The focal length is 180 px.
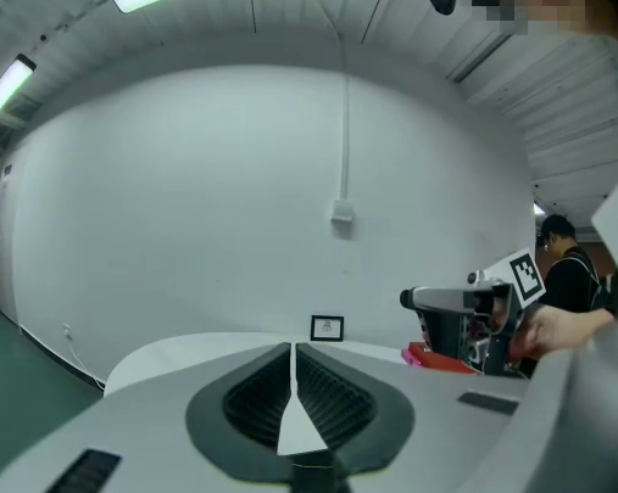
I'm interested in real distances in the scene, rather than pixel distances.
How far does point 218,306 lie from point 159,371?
0.393m

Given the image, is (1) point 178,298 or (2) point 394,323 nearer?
(1) point 178,298

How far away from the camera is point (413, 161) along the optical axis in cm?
89.3

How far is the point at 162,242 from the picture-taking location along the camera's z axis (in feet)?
2.317

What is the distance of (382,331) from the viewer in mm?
849

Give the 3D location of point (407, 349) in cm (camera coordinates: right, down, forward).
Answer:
(42.7, 42.9, 67.7)

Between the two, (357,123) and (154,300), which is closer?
(154,300)

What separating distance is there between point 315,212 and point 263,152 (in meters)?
0.365

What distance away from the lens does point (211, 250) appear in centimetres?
74.3

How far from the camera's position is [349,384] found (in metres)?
0.065

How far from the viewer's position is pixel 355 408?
0.190 feet

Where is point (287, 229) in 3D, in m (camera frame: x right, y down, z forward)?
(-0.094, -0.075, 0.793)

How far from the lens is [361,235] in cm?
84.1

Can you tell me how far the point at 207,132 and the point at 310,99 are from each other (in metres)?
0.543

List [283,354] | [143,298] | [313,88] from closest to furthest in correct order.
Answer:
[283,354], [143,298], [313,88]

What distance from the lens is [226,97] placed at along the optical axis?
75.8cm

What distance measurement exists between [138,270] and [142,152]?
632 mm

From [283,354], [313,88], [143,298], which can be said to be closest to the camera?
[283,354]

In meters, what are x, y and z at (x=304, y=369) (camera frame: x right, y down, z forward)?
(-0.001, 0.072, 0.096)

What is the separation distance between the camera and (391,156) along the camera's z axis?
2.868ft

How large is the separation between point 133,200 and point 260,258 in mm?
740

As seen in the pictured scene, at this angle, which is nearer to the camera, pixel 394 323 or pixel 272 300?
pixel 272 300

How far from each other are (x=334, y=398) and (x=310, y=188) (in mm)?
812
